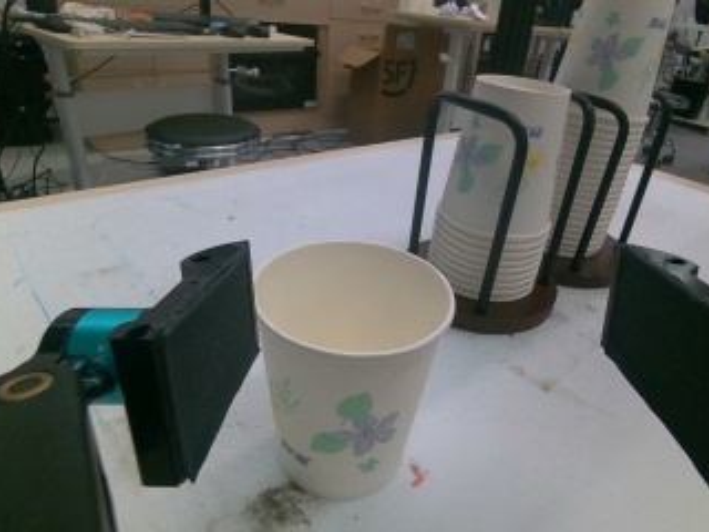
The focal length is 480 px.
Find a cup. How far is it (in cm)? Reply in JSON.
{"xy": [353, 298], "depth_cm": 20.1}
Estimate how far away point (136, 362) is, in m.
0.067
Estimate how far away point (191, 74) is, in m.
1.831
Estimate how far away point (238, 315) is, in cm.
9.4
